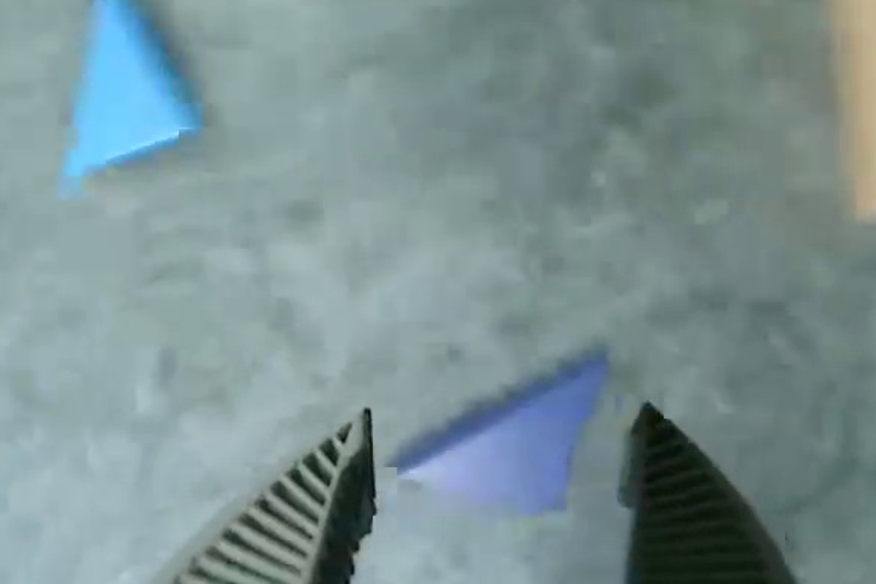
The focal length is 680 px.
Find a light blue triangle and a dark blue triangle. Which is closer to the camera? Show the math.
Light blue triangle: pixel (125, 93), depth: about 15.8 cm
Dark blue triangle: pixel (514, 445), depth: about 19.0 cm
Compare the depths: 15.8 < 19.0
Closer to the camera: light blue triangle
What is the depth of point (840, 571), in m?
0.211
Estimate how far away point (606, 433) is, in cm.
19.4
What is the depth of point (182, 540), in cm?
20.9
